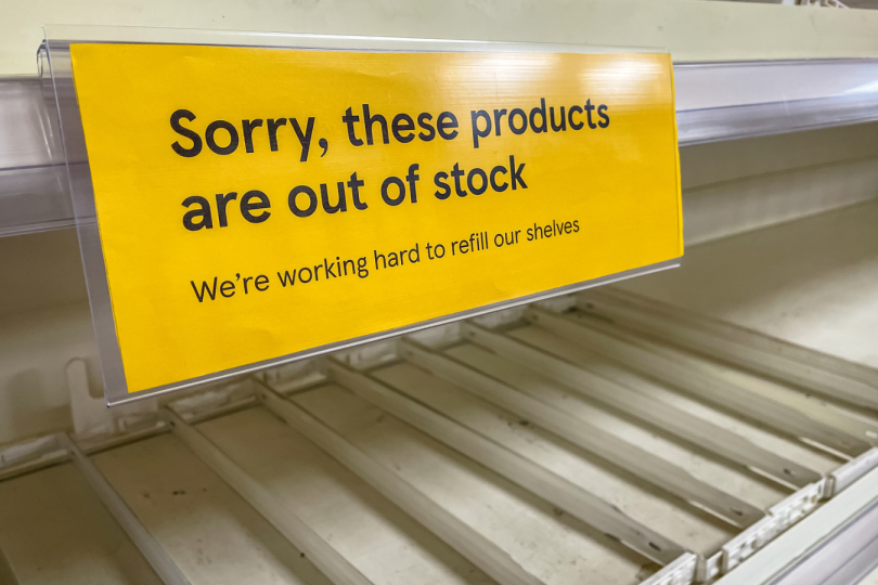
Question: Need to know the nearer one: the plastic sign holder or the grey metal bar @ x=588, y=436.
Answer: The plastic sign holder.

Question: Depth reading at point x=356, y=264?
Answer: About 264 mm.

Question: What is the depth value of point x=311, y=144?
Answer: About 251 mm.

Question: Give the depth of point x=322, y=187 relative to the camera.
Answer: About 254 mm.

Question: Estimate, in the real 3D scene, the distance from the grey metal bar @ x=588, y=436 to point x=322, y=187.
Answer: About 240 mm.

